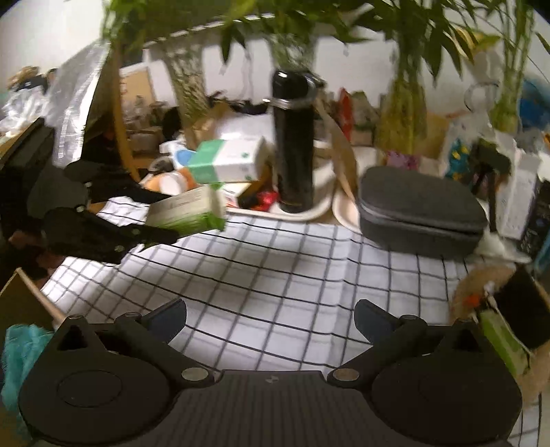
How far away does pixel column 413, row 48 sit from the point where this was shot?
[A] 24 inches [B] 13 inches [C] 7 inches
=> [B]
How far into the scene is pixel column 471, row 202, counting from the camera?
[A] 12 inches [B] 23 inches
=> [A]
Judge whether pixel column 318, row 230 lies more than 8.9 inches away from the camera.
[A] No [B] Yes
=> [B]
